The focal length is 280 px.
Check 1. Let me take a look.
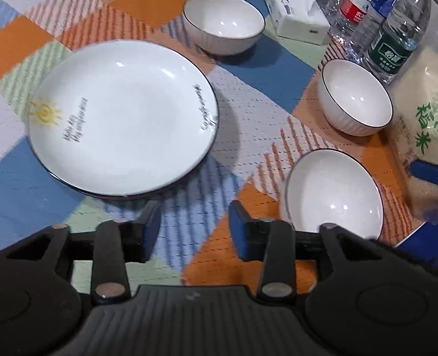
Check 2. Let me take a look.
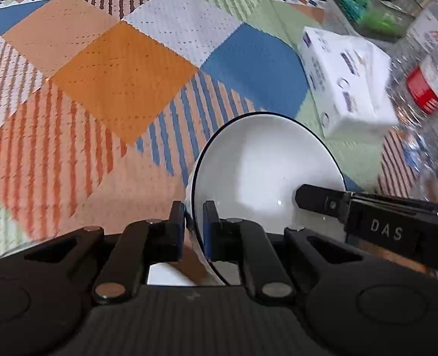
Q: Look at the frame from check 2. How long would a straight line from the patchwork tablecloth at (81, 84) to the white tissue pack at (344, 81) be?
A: roughly 11.1 inches
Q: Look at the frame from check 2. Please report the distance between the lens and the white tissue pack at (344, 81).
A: Its depth is about 10.9 inches.
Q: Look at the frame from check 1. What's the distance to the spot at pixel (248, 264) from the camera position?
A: I'd estimate 11.1 inches.
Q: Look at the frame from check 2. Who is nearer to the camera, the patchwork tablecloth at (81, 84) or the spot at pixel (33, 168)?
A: The spot at pixel (33, 168), by the look of it.
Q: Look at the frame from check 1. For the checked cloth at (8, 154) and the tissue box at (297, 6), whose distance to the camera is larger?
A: The tissue box.
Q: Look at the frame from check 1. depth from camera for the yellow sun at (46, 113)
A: Close to 10.2 inches.
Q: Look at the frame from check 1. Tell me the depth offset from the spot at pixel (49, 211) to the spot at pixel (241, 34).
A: 5.4 inches behind.
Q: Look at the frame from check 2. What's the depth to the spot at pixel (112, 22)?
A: 11.7 inches from the camera.
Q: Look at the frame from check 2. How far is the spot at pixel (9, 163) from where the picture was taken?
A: Approximately 8.3 inches.
